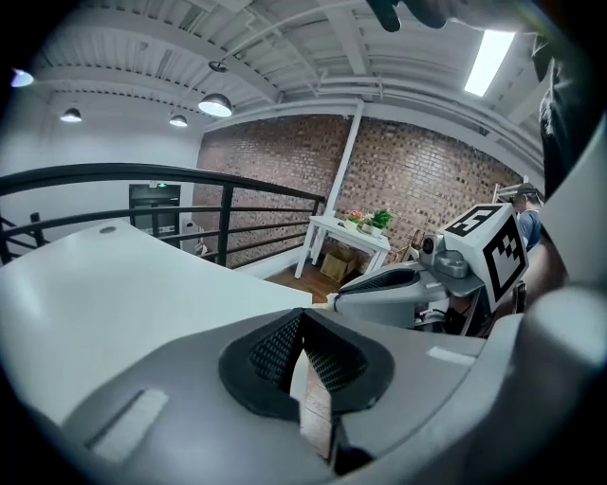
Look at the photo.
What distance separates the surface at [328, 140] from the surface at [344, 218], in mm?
1319 mm.
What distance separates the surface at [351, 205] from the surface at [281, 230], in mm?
1407 mm.
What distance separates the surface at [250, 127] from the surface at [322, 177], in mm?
2432 mm.
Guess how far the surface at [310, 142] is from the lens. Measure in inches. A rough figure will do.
87 in.
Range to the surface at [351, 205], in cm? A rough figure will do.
204 cm.
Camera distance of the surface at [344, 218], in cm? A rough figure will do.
212 cm.
